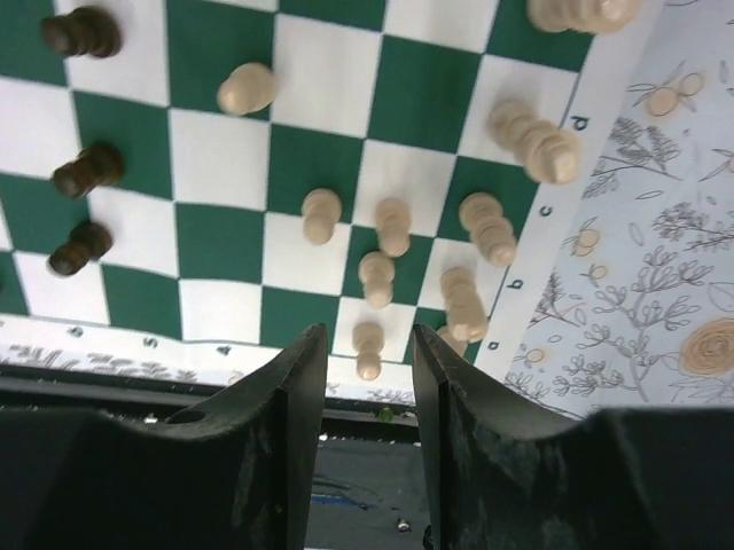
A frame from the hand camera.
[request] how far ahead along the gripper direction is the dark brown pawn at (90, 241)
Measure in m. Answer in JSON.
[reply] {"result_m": 0.05}
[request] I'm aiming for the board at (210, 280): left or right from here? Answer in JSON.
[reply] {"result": "left"}
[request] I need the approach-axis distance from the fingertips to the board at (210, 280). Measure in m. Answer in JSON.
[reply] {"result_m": 0.05}
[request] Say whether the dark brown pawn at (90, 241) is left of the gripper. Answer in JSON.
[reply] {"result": true}
